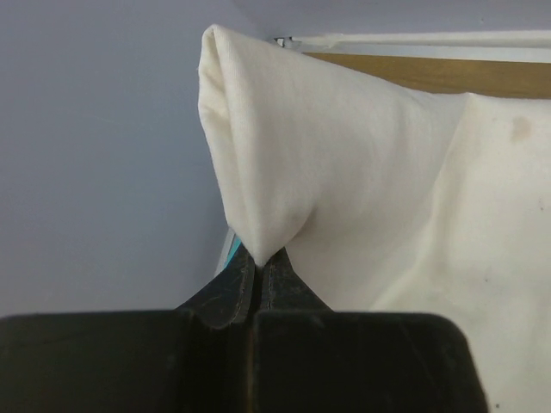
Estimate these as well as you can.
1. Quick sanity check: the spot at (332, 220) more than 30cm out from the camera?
No
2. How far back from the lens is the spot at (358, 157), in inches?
6.7in or so.
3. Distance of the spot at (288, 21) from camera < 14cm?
No
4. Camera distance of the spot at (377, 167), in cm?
I'd say 18.1cm.
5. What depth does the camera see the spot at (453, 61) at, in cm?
The spot at (453, 61) sits about 26.2cm away.
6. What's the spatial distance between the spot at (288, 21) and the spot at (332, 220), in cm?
Roughly 26.0cm.
